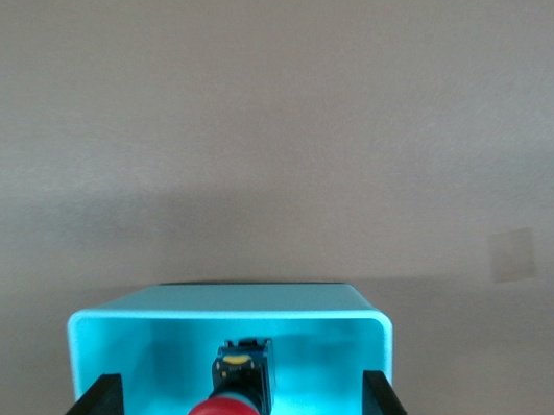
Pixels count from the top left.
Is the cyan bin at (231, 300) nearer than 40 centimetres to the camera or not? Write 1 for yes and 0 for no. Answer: 1
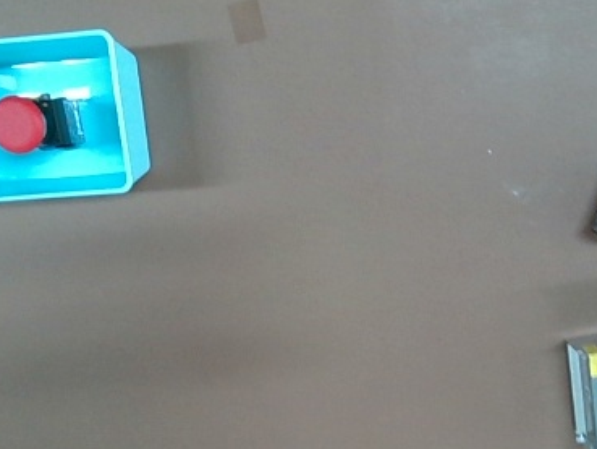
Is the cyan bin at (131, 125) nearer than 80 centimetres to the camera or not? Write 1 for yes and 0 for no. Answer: 1
